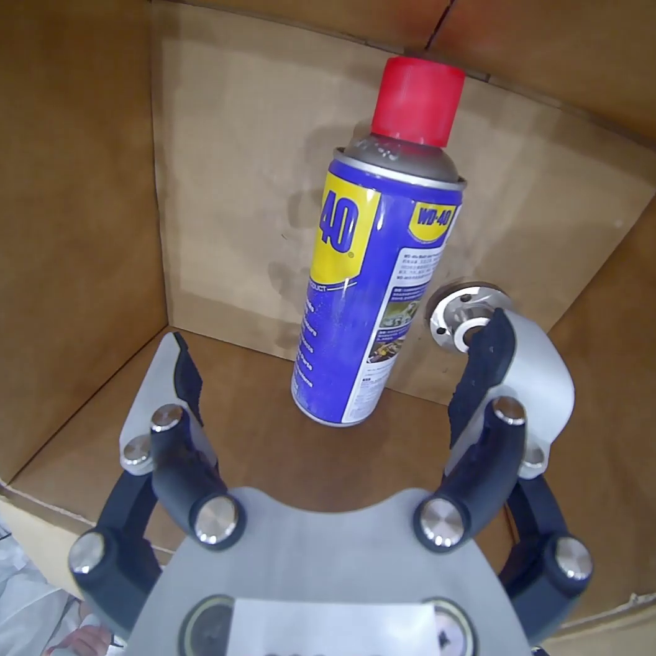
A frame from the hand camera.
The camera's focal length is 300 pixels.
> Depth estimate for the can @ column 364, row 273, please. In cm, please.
13.1cm
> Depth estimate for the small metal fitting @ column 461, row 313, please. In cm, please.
19.1cm
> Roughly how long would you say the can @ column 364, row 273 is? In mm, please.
190mm
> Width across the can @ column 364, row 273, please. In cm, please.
5.8cm
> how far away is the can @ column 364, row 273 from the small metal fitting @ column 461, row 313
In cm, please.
9.3cm
